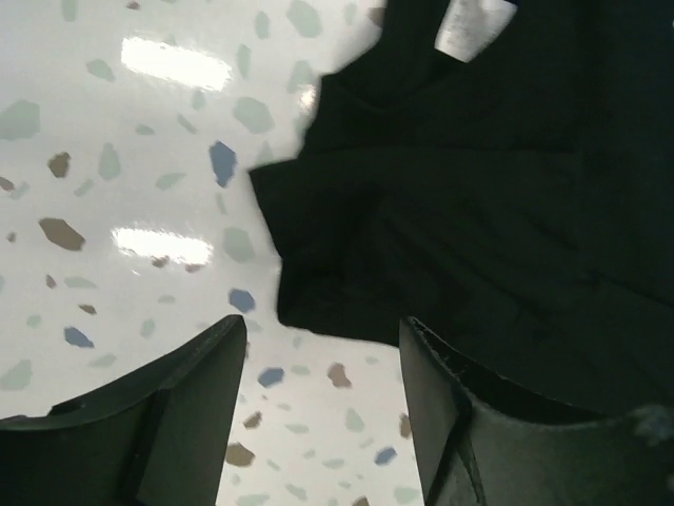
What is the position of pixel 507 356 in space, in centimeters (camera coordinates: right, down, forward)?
(10.4, 6.4, 26.1)

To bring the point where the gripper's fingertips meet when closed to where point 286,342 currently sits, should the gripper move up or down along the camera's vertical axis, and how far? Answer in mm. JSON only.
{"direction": "down", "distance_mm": 25}

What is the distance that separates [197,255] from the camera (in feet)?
0.695

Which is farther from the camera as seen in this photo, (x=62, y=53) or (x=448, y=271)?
(x=448, y=271)

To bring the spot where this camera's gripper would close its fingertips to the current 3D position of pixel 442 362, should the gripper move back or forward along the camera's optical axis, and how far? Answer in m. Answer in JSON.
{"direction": "back", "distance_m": 0.050}

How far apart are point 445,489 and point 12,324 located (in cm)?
22.4

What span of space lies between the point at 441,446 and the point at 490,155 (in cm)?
17.6

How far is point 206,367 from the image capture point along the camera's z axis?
102mm

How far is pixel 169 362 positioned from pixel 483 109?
0.638ft

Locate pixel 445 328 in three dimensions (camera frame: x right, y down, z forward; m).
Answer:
(0.059, 0.042, 0.239)

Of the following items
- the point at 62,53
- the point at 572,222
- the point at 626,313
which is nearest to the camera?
the point at 62,53

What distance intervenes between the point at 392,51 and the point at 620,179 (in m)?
0.160

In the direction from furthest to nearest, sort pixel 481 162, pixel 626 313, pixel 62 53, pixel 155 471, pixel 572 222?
pixel 626 313 > pixel 572 222 > pixel 481 162 > pixel 62 53 > pixel 155 471

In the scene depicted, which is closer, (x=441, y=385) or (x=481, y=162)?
(x=441, y=385)

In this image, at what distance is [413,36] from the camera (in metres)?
0.198

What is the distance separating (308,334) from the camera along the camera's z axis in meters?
0.237

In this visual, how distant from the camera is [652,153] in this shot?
24.4cm

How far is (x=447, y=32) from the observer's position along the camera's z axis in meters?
0.203

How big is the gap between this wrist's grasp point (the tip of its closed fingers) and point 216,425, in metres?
0.051

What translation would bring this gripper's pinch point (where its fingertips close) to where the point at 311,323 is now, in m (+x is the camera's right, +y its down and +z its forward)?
(-0.010, 0.013, 0.084)

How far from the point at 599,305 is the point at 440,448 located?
9.02 inches

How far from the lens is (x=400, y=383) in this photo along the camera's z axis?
10.17 inches

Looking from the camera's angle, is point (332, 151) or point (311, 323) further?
point (311, 323)

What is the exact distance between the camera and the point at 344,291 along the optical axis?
8.96 inches

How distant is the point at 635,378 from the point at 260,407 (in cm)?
26.3

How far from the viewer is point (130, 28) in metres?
0.179

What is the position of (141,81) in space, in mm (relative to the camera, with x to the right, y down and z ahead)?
(-92, -79, 185)
